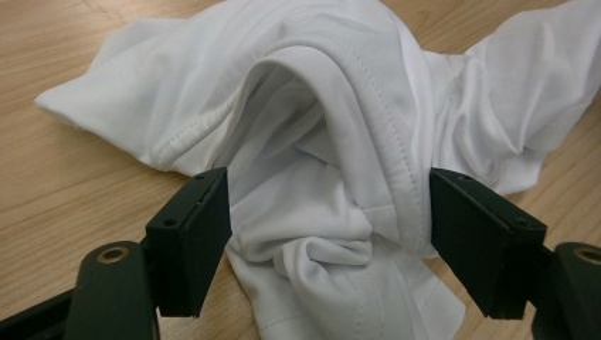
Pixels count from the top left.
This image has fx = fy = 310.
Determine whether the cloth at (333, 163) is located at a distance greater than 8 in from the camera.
No.
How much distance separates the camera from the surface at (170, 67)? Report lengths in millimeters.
114 mm.
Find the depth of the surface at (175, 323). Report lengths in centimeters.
9.6 cm.
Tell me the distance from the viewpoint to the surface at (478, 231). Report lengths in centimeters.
7.3 cm.
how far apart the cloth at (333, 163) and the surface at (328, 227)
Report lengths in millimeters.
21 mm.
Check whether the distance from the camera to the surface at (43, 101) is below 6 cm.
No.
